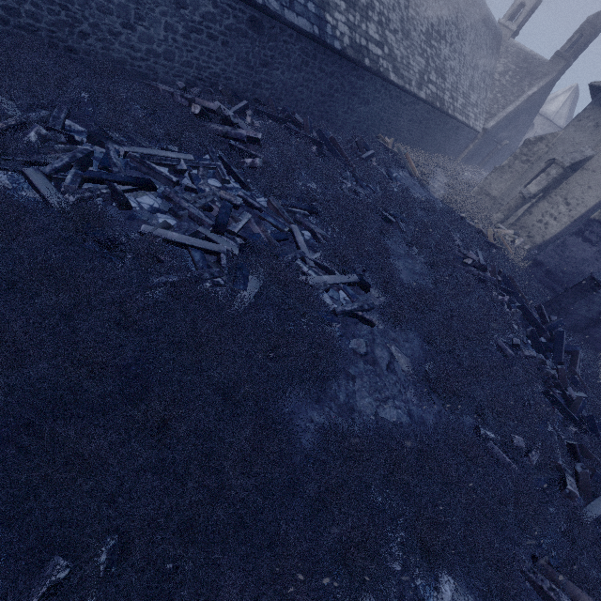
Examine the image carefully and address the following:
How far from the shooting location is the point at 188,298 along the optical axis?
4.18 m

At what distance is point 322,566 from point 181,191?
6320 millimetres

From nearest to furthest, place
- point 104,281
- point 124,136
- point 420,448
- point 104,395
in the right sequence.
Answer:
point 104,395 < point 104,281 < point 420,448 < point 124,136

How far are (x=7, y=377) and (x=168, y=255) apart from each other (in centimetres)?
254

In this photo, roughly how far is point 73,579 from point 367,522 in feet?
9.16

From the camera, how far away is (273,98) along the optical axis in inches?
428

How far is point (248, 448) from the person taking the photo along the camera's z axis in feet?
10.8

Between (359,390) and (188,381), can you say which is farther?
(359,390)

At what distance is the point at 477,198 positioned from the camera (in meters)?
19.5

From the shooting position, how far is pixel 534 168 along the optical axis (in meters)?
17.2

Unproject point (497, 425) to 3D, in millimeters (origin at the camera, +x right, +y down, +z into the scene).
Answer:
(3701, 2358, 5652)

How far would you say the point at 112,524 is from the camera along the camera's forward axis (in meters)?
2.54

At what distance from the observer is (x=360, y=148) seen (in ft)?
43.1

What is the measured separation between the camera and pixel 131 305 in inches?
144

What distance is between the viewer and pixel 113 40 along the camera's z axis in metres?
7.19

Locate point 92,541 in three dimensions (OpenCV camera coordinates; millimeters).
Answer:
(-1613, 1868, 2330)

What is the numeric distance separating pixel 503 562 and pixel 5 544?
5.31m

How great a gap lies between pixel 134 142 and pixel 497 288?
438 inches

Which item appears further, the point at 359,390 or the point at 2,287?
the point at 359,390

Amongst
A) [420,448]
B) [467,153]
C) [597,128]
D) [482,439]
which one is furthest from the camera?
[467,153]

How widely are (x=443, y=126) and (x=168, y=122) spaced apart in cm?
1983

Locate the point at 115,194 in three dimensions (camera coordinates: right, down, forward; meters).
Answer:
(-3.05, -1.74, 4.96)

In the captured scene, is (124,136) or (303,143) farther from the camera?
(303,143)
